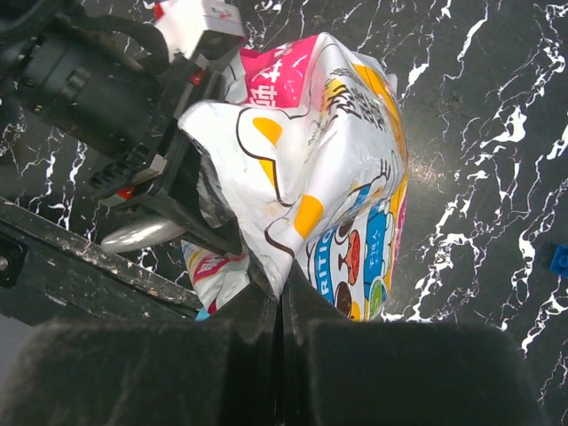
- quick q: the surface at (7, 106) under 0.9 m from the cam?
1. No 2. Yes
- 2
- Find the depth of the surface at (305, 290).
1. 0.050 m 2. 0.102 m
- 2
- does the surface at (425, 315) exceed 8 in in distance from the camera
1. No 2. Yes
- 2
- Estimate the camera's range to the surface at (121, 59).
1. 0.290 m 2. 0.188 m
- 2
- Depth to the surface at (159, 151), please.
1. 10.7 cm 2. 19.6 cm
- 2
